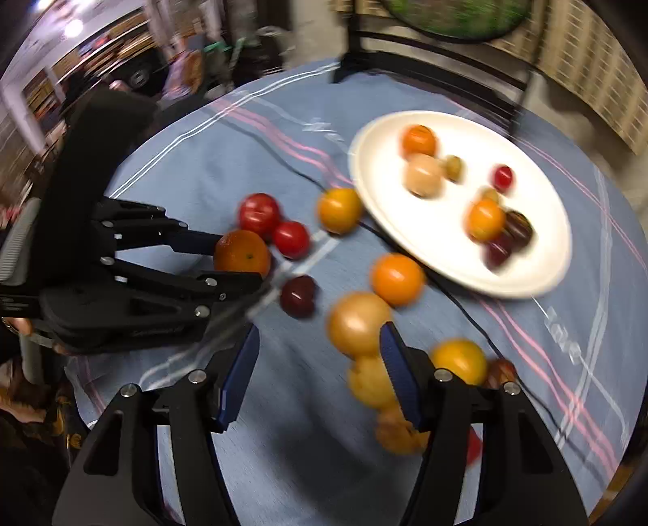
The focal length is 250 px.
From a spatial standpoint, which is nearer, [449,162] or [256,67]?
[449,162]

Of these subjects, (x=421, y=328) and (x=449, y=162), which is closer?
(x=421, y=328)

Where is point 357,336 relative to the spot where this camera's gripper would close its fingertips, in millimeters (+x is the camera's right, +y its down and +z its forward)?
(21, 8, 20)

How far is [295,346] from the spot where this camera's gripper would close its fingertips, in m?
0.055

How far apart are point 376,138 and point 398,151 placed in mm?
30

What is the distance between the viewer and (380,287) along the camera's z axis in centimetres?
16.8

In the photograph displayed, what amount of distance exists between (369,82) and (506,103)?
0.256m

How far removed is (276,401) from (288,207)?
17.2 centimetres

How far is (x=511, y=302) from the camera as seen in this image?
17.0 cm

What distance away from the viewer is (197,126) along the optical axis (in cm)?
33.0

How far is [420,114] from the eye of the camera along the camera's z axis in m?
0.260

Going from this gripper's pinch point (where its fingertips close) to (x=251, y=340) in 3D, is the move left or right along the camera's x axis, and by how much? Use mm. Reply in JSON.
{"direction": "left", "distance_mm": 33}

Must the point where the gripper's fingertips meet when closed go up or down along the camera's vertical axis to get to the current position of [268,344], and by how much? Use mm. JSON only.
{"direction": "down", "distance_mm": 23}

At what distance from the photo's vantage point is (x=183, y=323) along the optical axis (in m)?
0.095

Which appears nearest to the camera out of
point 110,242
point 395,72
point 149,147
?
point 110,242

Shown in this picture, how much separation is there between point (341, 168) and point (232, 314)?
18.5 centimetres

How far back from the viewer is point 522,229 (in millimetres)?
170

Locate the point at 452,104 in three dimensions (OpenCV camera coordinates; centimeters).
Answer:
(23.6, -28.5, 33.2)

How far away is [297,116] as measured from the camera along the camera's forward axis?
317 millimetres

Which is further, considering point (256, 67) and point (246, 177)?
point (256, 67)

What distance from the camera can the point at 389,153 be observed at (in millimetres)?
252

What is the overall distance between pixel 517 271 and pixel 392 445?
0.589ft

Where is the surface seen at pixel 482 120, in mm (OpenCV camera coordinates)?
(284, -252, 315)

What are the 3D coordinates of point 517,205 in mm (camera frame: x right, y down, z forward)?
(222, -66, 211)

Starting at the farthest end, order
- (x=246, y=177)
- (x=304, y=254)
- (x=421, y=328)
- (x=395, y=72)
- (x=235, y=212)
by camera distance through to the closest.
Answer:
(x=395, y=72) > (x=246, y=177) > (x=235, y=212) > (x=304, y=254) > (x=421, y=328)

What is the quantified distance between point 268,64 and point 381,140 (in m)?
1.420

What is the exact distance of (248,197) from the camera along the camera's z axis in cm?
20.0
